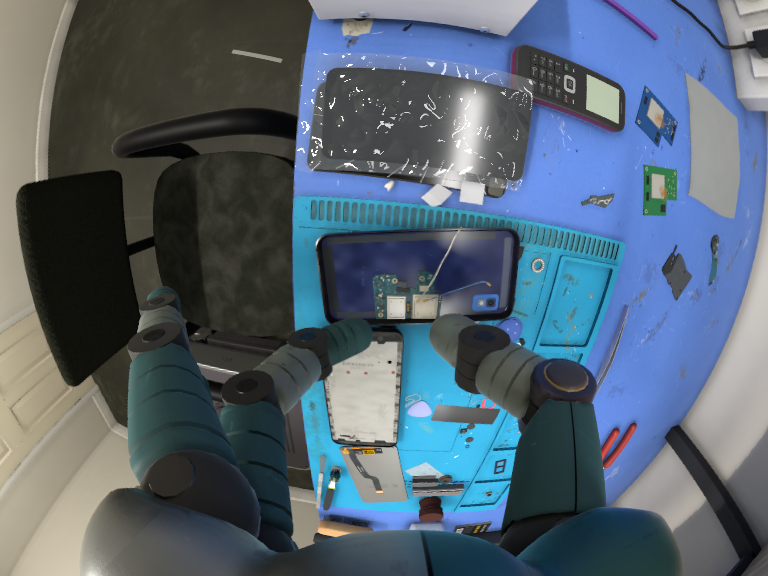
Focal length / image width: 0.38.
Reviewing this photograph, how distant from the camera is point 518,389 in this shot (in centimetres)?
12.5

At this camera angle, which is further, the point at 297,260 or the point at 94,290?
the point at 94,290

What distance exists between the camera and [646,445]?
0.332 metres

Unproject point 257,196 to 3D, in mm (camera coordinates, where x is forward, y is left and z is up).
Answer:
(497, 238, 172)

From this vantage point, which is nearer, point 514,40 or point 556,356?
point 514,40

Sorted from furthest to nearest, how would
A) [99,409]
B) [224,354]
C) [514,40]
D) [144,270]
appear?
1. [99,409]
2. [144,270]
3. [224,354]
4. [514,40]

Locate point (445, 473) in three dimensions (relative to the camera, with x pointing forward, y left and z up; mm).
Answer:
(326, -81, -244)

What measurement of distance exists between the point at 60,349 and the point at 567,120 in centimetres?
76.3

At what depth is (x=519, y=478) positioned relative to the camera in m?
0.080

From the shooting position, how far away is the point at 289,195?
19.52 inches

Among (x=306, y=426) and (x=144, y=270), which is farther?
(x=144, y=270)

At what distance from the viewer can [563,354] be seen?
0.255 meters

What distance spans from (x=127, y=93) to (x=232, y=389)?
5.213 feet

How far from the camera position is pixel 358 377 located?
260 mm

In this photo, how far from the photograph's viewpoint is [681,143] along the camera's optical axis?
165 mm

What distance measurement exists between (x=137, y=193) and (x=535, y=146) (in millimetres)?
1467

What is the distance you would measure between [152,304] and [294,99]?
3.149 ft

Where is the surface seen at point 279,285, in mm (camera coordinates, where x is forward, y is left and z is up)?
(561, 209, 5)

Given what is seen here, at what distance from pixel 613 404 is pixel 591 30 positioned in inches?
16.99

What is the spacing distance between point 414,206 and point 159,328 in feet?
0.593

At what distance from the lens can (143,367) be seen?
0.247 ft

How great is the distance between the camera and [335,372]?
0.851ft

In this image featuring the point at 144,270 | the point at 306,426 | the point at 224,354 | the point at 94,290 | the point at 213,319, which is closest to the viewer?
the point at 306,426
